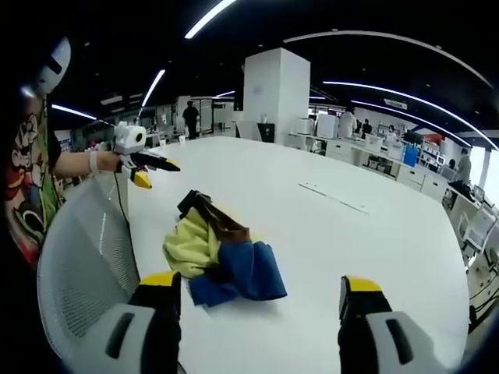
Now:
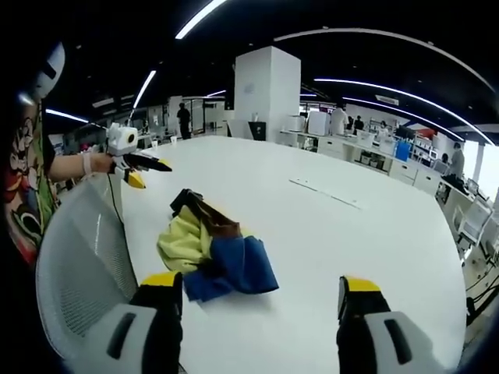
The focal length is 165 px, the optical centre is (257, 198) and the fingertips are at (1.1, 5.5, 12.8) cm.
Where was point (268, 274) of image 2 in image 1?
[276, 281]
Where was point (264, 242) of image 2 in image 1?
[272, 247]
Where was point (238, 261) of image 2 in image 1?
[247, 267]
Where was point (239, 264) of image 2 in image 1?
[247, 270]
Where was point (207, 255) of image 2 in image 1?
[214, 259]
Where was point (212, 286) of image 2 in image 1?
[219, 291]
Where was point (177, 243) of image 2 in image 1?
[183, 246]
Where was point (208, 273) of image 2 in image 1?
[215, 278]
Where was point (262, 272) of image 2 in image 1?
[270, 278]
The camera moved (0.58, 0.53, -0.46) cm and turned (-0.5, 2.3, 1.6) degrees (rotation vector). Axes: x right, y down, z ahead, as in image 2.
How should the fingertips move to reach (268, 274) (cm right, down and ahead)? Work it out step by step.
Same point in image 1: (276, 281)
Lens distortion: small
Corrected for the turn = (276, 281) rotated by (0.5, -2.3, -1.6) degrees = (272, 278)
Parallax in x = 272 - 268 = 4 px, too small to triangulate
Depth by eye ~ 20.2 cm
Right of the camera ~ 1.5 cm
Down from the camera ~ 10.1 cm
From the fingertips = (right, down, depth) - fingertips = (1.5, 10.1, 20.2) - (1.1, 5.5, 12.8) = (0.4, 4.6, 7.4) cm
Is that point where the fingertips would close? no
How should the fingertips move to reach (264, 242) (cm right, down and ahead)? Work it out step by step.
Same point in image 1: (272, 247)
Lens distortion: small
Corrected for the turn = (272, 247) rotated by (0.5, -2.3, -1.6) degrees = (267, 245)
Parallax in x = 267 - 264 = 3 px, too small to triangulate
Depth by eye ~ 32.4 cm
Right of the camera ~ 1.5 cm
Down from the camera ~ 8.9 cm
From the fingertips = (right, down, depth) - fingertips = (1.5, 8.9, 32.4) - (1.1, 5.5, 12.8) = (0.4, 3.4, 19.6) cm
Is that point where the fingertips would close? no
